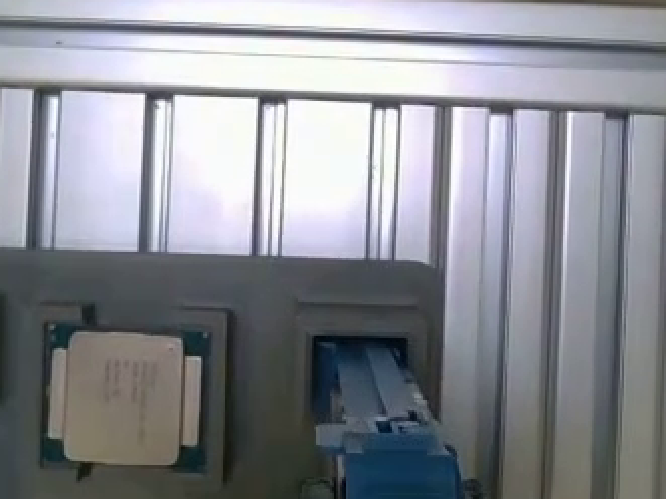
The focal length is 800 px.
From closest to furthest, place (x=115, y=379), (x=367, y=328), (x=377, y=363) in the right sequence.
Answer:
1. (x=377, y=363)
2. (x=367, y=328)
3. (x=115, y=379)

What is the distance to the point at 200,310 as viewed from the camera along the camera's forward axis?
26.6cm

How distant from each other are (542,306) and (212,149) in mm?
126

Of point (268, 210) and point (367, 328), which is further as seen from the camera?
point (268, 210)

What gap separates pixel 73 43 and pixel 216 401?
13.4cm

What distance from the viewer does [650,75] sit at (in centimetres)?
27.3

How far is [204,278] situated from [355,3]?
0.109 m

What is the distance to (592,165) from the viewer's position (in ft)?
0.899

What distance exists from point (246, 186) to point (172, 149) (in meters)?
0.029

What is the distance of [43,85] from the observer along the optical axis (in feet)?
0.894

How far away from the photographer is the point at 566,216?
0.275m

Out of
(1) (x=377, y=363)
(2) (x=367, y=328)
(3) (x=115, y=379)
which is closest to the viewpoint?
(1) (x=377, y=363)

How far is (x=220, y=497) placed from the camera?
10.74 inches

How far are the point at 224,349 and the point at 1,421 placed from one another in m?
0.082

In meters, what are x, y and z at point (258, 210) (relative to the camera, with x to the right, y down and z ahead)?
(-0.026, -0.014, 0.274)

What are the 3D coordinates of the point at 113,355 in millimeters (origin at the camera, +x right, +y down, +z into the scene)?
(-71, 34, 258)

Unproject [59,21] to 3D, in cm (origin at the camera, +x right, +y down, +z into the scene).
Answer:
(-9.6, -8.0, 27.2)

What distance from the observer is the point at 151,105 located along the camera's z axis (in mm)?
274

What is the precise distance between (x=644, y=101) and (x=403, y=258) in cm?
10.0

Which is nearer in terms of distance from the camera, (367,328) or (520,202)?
(367,328)

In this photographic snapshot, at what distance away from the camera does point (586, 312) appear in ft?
0.904

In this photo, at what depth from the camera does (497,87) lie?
0.272 metres

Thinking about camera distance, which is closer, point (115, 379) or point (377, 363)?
point (377, 363)
